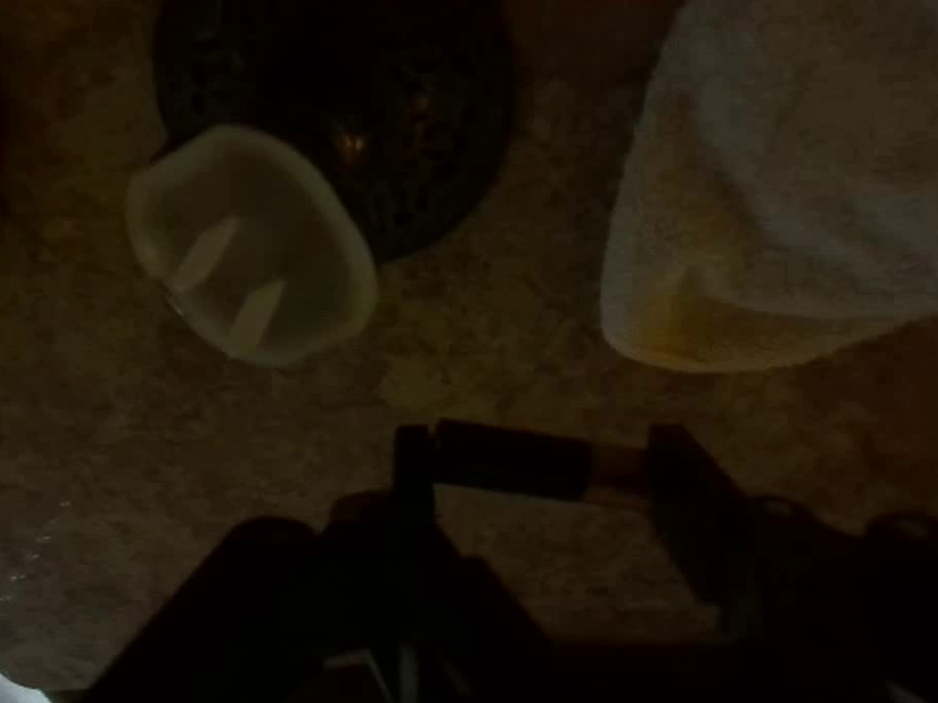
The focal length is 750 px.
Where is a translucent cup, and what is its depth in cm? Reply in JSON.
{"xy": [250, 245], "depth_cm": 12.1}
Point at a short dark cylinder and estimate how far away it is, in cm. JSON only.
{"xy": [510, 460], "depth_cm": 16.3}
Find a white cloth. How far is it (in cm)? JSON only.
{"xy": [833, 183], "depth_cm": 17.9}
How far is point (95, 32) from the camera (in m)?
0.190
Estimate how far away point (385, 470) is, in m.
0.271
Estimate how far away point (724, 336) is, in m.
0.217
